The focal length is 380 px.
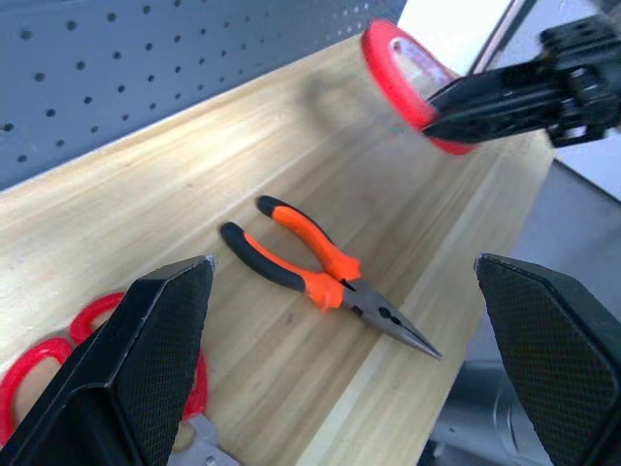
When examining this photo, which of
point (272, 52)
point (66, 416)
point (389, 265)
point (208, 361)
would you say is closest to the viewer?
point (66, 416)

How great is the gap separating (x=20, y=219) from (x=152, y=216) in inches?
2.99

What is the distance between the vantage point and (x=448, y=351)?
0.258m

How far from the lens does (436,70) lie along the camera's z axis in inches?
12.54

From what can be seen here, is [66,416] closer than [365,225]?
Yes

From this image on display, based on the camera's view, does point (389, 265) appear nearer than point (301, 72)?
Yes

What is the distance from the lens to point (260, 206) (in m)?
0.281

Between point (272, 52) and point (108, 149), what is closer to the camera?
point (108, 149)

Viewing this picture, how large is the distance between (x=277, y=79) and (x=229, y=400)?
12.21 inches

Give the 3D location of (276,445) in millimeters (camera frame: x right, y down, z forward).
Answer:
(-18, 111, 198)

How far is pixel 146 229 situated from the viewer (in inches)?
9.88

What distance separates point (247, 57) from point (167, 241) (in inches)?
8.46

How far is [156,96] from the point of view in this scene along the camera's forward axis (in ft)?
1.024

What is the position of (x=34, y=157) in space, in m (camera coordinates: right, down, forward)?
(-0.188, -0.052, 0.258)

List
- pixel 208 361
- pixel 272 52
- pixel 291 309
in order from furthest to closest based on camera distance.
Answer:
pixel 272 52
pixel 291 309
pixel 208 361

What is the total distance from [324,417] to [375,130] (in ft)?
0.903

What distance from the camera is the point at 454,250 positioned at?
0.317 meters

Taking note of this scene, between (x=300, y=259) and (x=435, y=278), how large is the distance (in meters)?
0.108

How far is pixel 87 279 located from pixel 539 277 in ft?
0.751

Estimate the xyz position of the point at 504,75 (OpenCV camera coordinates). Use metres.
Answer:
(0.120, -0.099, 0.233)

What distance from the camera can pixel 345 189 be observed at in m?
0.324

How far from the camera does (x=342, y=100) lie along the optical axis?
15.61 inches

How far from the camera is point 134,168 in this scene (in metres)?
0.277
